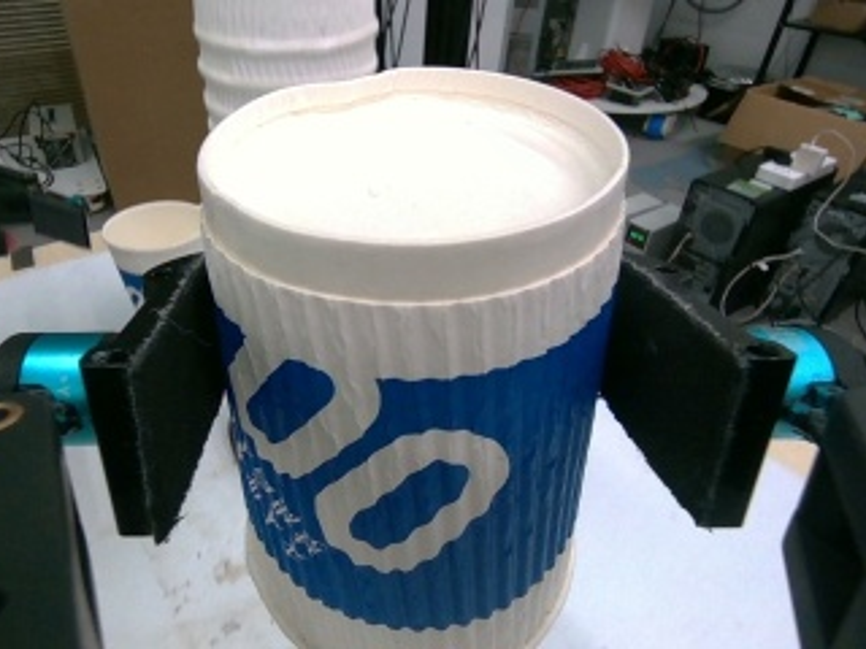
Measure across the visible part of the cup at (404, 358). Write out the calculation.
Actual size ≈ 5.3 cm
Endpoints: (225, 358), (602, 358)
Apparent size = 602 - 225 = 377 px
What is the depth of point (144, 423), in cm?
7.1
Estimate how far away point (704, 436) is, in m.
0.075
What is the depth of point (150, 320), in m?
0.078
